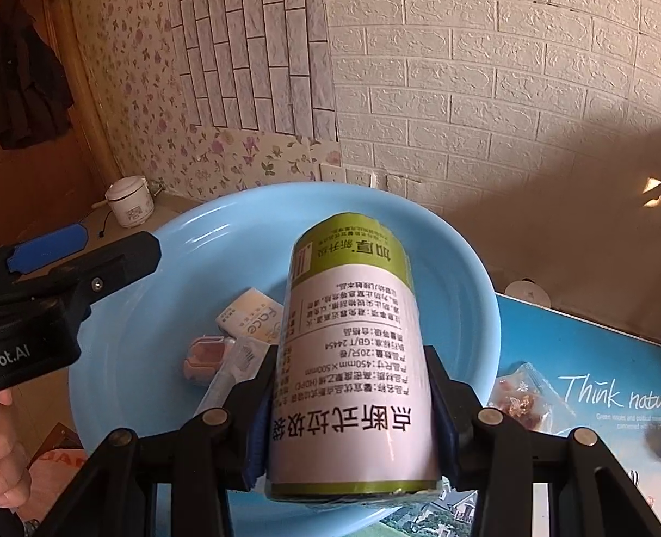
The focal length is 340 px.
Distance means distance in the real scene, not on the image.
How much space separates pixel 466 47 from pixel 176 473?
75.5cm

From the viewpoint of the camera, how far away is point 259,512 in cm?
9.7

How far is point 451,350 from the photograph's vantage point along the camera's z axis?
0.17m

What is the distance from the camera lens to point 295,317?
0.331 feet

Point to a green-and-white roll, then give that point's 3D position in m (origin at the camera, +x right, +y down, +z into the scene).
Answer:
(350,371), at (0.005, 0.026, 0.082)

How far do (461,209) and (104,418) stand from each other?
0.84m

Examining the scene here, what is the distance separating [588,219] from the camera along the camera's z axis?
0.60 metres

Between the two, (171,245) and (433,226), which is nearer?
(433,226)

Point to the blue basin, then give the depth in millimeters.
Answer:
[480,305], 155 millimeters

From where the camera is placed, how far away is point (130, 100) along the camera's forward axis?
48.75 inches

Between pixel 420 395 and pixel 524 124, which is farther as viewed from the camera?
pixel 524 124

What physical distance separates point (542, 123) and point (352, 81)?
1.493 ft

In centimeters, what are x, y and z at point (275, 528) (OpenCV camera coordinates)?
(-2.1, 9.1, 8.9)

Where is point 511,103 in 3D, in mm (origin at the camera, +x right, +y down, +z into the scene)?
(373, -347, 560)

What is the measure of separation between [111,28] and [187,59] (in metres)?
0.64

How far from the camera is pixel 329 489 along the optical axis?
2.49 inches

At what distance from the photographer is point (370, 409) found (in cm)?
7.5

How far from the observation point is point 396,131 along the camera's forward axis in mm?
756

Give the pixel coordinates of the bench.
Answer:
(622, 436)

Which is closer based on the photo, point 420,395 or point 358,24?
point 420,395
